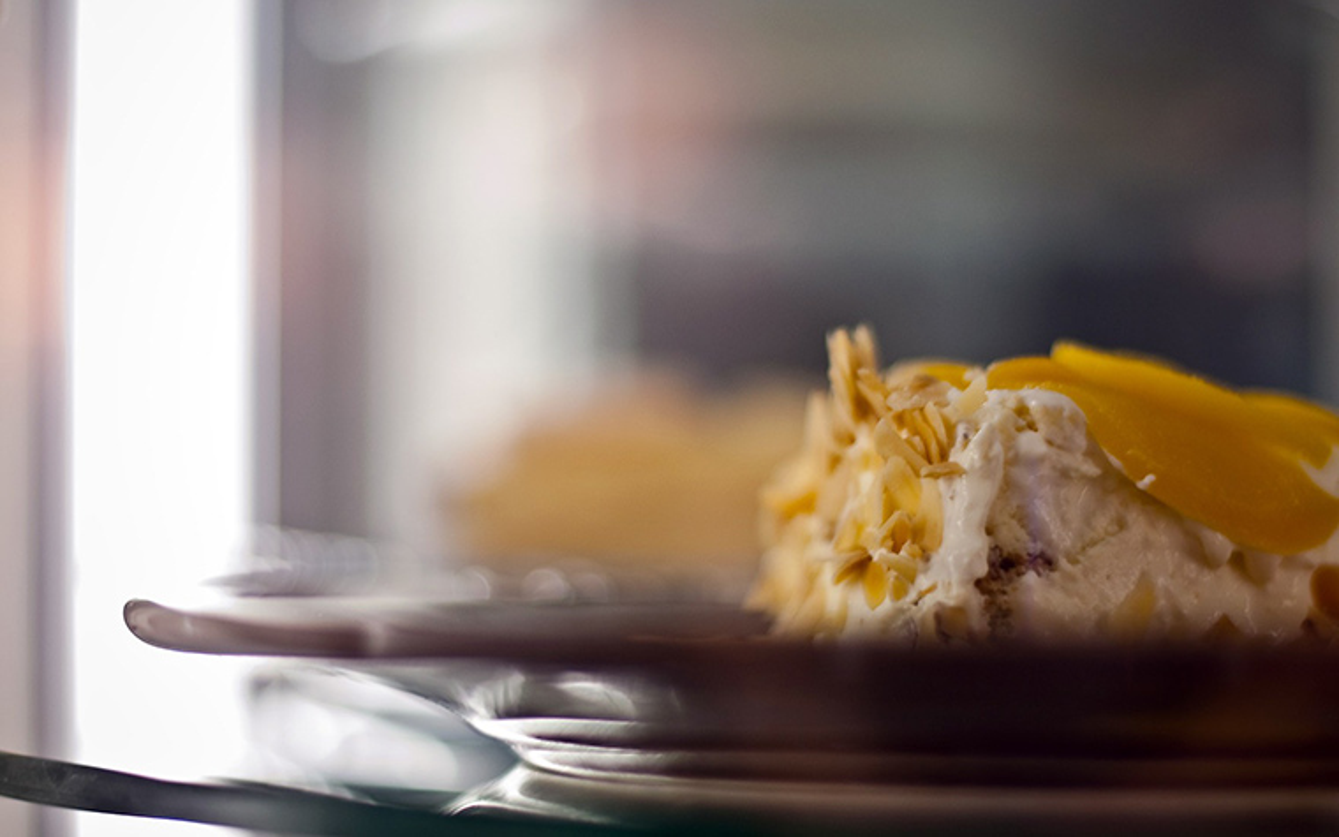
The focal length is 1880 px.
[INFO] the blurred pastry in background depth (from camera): 54.3 cm
